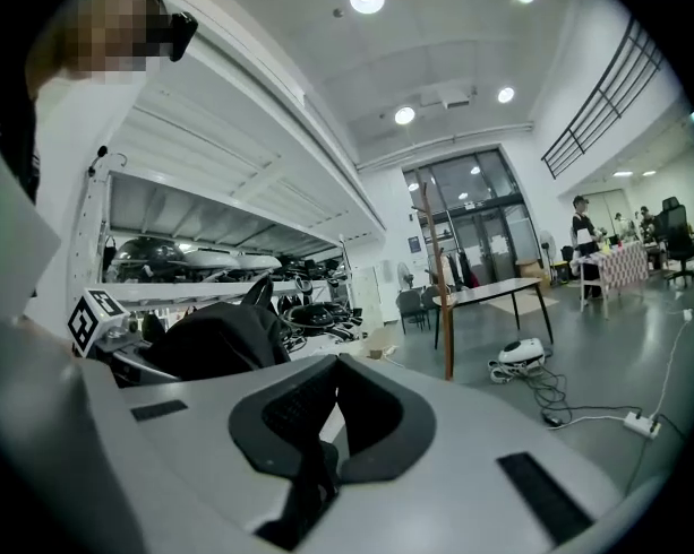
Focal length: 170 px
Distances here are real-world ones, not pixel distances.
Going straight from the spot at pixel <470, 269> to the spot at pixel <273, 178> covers 16 ft.
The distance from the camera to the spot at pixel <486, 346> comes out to 6 ft.
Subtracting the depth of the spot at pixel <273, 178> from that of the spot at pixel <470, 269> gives 8 ft.
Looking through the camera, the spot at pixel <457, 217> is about 15 ft away.
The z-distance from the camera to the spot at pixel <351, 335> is 5 ft.
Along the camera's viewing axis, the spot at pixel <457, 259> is 14 ft out.
